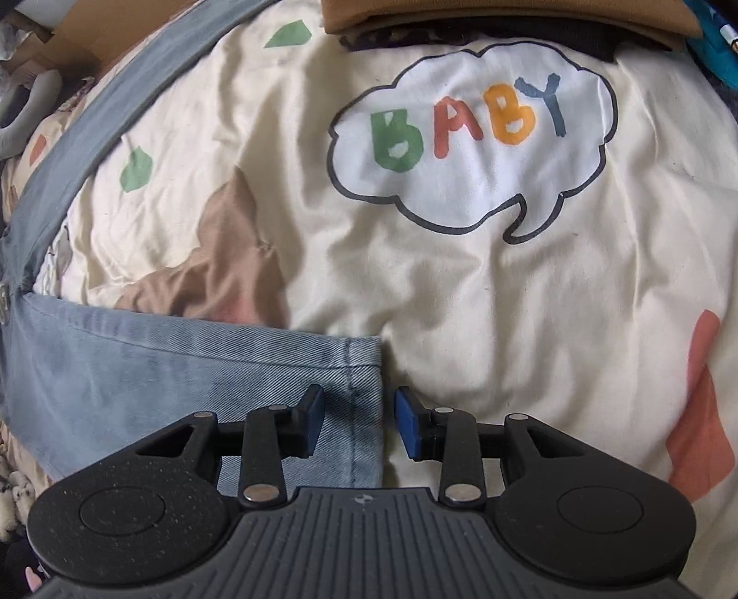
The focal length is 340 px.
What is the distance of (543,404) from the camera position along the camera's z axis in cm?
14.9

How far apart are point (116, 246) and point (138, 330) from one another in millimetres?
121

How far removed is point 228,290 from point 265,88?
172 mm

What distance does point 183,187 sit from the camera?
0.789ft

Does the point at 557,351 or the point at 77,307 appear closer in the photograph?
the point at 557,351

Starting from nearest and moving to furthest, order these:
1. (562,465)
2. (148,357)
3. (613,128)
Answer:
(562,465), (613,128), (148,357)

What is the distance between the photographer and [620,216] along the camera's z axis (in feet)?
0.454

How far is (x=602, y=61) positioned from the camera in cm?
14.5

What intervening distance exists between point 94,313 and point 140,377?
9.8 centimetres

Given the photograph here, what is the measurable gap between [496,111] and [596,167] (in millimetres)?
67

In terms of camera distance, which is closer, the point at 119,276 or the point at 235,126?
the point at 235,126

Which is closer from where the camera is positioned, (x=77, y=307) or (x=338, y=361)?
(x=338, y=361)

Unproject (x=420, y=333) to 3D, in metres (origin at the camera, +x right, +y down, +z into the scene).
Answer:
(0.027, 0.011, 0.170)

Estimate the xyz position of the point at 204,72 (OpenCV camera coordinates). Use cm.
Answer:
(-18.0, -26.5, 28.2)

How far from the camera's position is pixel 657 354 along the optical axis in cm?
12.1

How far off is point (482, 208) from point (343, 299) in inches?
3.42

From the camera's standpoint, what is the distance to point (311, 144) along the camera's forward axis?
7.54 inches

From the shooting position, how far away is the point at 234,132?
0.751 ft

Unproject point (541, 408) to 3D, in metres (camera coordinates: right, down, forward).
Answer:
(0.085, 0.047, 0.149)

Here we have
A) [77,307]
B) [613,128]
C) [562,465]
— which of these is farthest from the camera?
[77,307]

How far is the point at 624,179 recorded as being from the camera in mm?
139

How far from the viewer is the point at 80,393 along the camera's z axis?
10.28 inches

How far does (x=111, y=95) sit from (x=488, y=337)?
0.649 meters
